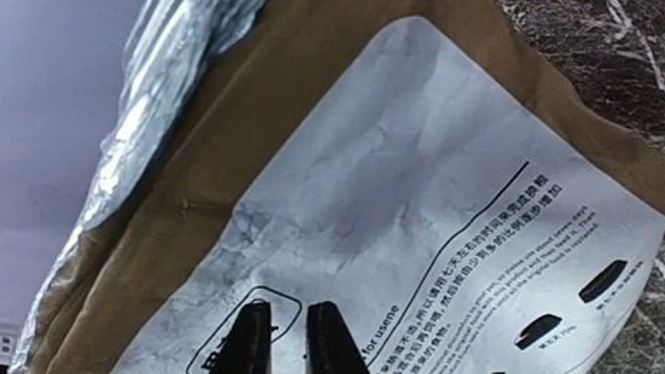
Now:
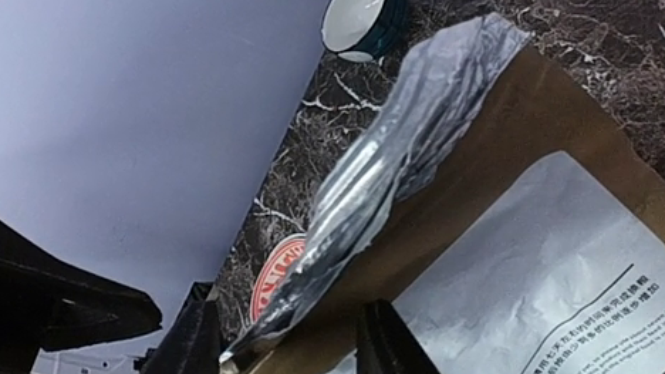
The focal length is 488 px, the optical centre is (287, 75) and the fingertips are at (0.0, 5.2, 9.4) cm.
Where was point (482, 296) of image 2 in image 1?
[353, 196]
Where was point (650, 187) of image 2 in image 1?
[539, 73]
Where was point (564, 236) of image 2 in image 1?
[444, 128]
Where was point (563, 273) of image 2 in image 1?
[449, 174]
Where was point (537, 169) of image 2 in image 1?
[393, 35]
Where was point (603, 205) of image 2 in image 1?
[484, 91]
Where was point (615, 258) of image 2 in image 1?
[508, 155]
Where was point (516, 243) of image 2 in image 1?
[385, 133]
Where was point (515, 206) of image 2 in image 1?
[373, 82]
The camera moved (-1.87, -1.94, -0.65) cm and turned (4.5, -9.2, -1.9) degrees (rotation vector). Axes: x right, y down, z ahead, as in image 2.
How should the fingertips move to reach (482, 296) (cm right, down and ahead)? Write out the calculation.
Same point in image 1: (353, 196)
Lens distortion: too large to triangulate
Estimated depth ≈ 10.7 cm
Right of the camera ≈ 4.9 cm
Down from the camera ≈ 5.5 cm
Offset = (right, down, depth) - fingertips = (4.9, 5.5, 10.7) - (0.0, 5.2, 9.4) = (4.9, 0.3, 1.3) cm
Is that point where the fingertips would close? maybe
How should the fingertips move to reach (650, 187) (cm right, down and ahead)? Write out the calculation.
Same point in image 1: (539, 73)
Lens distortion: too large to triangulate
Estimated depth ≈ 10.2 cm
Right of the camera ≈ 9.6 cm
Down from the camera ≈ 3.0 cm
Offset = (right, down, depth) - fingertips = (9.6, 3.0, 10.2) - (0.0, 5.2, 9.4) = (9.6, -2.2, 0.8) cm
Is that point where the fingertips would close? no
